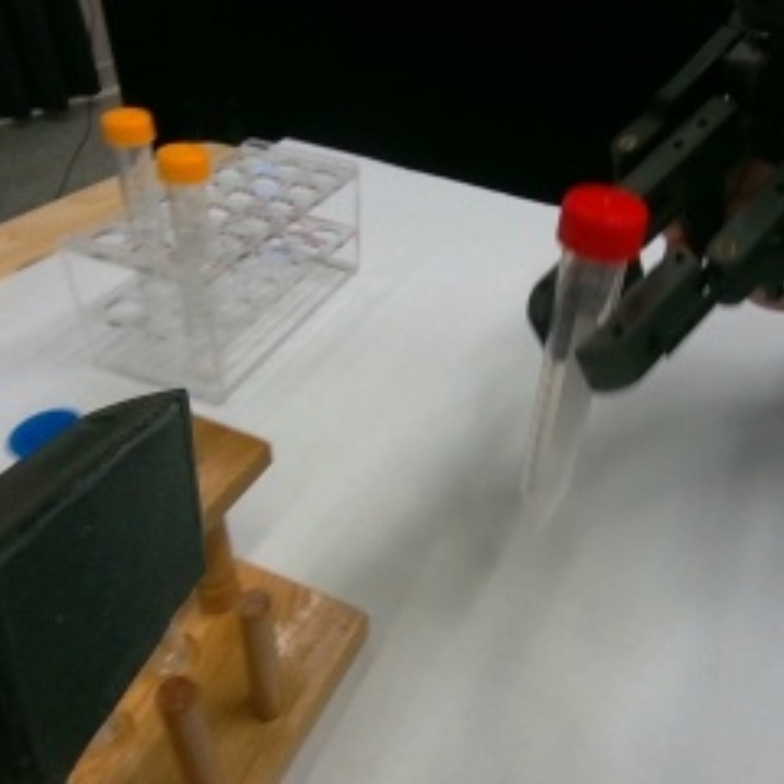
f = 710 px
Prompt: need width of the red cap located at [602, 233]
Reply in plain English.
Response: 2.0 centimetres or so.

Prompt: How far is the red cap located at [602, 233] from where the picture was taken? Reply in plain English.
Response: The camera is 16.7 centimetres from the red cap located at [602, 233].

